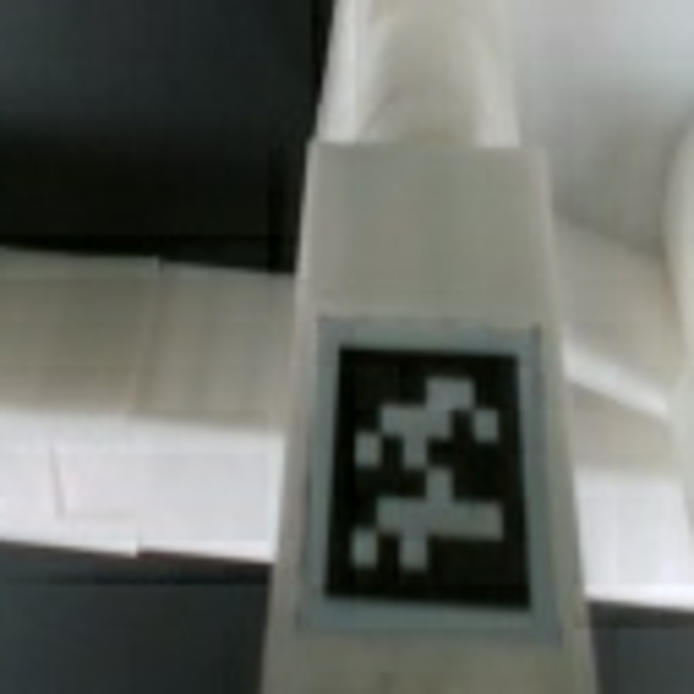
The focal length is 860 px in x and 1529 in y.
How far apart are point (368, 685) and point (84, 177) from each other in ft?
0.429

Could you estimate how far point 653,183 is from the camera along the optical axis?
0.173 m

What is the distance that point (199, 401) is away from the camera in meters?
0.168

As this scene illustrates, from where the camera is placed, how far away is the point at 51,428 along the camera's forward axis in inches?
6.56

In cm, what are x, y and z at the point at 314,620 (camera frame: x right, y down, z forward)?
(-0.3, 1.4, 7.6)

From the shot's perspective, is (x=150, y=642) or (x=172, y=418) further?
(x=150, y=642)

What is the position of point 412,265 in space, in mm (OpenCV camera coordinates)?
(7, -5, 92)

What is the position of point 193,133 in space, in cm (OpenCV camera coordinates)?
(-3.2, -2.5, 18.1)

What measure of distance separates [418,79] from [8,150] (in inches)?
4.14

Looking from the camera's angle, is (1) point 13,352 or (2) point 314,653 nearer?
(2) point 314,653

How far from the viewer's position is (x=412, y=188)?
97 mm

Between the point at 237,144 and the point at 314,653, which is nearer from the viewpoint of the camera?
the point at 314,653

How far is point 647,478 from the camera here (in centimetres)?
16.0

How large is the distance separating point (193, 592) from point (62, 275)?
6.5 centimetres

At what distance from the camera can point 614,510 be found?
0.164 metres

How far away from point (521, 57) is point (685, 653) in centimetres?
11.1

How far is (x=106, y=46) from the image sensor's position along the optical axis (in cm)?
17.5

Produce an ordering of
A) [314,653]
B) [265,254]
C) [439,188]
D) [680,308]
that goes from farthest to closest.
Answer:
[265,254] > [680,308] > [439,188] > [314,653]

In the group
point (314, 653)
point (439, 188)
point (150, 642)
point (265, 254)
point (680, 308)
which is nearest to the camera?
point (314, 653)

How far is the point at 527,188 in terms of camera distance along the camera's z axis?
3.86 inches

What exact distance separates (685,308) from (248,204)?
89 mm

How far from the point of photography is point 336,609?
0.076 metres

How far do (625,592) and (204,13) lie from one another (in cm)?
10.5
